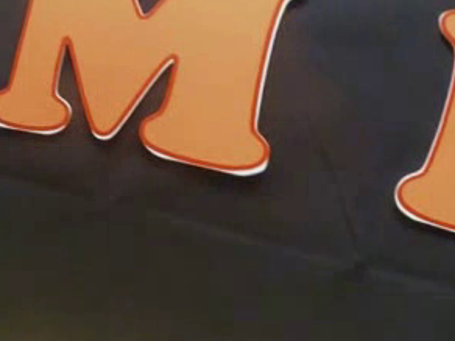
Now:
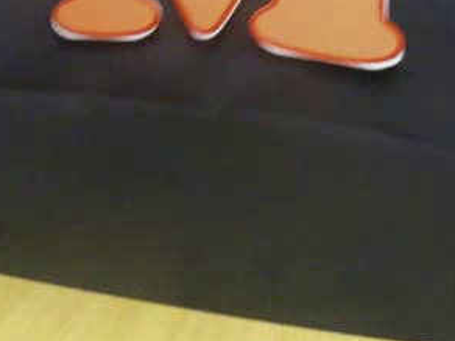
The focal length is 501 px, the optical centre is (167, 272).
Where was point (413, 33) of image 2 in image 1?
[280, 142]
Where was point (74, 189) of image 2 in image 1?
out of view
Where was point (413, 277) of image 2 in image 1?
out of view
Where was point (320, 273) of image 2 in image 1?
out of view
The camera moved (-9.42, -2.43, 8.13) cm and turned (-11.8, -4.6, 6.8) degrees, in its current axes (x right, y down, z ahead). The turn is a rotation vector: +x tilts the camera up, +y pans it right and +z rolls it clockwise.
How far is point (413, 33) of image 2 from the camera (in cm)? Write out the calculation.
Same point in image 1: (280, 142)
Lens distortion: too large to triangulate
Depth by eye ≈ 39.0 cm
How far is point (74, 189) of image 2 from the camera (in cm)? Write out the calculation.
Same point in image 1: out of view, so can't triangulate
Depth by eye ≈ 59.9 cm
